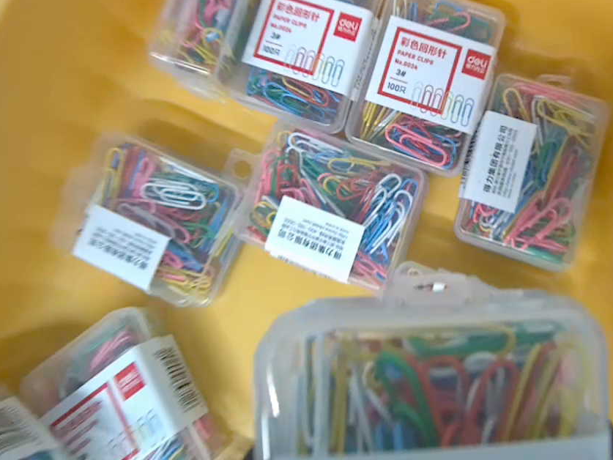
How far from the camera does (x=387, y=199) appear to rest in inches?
7.78

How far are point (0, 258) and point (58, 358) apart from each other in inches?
1.71

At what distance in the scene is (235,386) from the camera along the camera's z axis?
0.24 m

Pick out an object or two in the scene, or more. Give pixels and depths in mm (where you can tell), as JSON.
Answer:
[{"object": "yellow storage box", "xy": [1, 86], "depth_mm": 209}, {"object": "paper clips", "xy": [335, 194], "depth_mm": 205}, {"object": "labelled case", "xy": [436, 390]}]

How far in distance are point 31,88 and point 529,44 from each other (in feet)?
0.65

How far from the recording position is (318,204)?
0.678ft

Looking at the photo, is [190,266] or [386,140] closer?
[386,140]

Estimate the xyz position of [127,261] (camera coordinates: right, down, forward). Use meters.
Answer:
(-0.067, 0.010, 0.226)

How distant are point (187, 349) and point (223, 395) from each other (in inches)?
0.96

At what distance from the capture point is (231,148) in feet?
0.79

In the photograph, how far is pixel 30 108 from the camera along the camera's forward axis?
22.0 centimetres

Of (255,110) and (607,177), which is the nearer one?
(607,177)

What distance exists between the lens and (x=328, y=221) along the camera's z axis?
7.94 inches

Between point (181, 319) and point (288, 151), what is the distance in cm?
8.5

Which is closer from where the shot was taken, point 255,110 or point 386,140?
point 386,140

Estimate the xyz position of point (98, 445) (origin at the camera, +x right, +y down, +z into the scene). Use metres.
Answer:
(-0.073, 0.074, 0.226)

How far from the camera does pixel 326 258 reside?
201mm

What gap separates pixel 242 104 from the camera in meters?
0.23
